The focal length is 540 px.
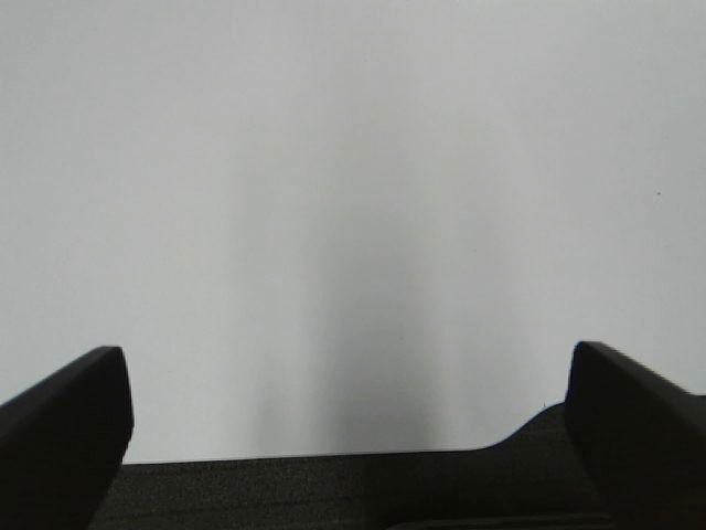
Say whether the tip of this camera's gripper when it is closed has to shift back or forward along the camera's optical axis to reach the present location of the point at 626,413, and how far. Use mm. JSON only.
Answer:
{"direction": "back", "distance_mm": 21}

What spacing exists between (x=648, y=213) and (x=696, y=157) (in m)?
0.053

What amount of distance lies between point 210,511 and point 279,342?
0.092 meters

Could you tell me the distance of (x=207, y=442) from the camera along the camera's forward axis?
28.6 centimetres

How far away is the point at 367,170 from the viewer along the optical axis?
0.333m

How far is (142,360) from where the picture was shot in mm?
294

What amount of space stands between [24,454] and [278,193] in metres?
0.250

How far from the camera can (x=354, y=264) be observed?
31.6cm

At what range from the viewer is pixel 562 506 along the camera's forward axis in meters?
0.289

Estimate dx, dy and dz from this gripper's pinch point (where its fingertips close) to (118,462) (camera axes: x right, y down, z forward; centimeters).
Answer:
(-4.8, 1.4, -0.7)

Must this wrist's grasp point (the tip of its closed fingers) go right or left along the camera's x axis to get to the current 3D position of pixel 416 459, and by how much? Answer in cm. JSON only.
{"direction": "right", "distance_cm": 3.5}

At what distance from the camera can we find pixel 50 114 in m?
0.332

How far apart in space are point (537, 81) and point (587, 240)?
0.109 meters

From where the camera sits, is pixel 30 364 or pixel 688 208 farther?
pixel 688 208

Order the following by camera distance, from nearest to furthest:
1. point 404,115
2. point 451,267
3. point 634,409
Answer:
point 634,409 → point 451,267 → point 404,115

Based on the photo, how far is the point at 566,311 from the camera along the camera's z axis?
31.5 cm

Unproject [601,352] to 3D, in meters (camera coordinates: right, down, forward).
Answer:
(0.050, 0.022, 0.110)

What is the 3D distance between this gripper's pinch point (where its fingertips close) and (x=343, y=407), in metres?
0.182

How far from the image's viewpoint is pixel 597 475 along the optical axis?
0.110 m

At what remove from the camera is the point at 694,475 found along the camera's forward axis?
0.082 meters

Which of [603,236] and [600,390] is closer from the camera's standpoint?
[600,390]

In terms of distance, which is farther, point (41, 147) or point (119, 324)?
point (41, 147)

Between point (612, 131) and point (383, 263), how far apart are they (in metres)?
0.171

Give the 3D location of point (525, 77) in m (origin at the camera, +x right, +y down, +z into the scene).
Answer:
(0.113, -0.106, 0.356)

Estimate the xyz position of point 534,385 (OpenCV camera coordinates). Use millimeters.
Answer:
(101, 80, 302)

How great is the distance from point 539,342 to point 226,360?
0.175 m

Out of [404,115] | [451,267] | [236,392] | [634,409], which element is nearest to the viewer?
[634,409]
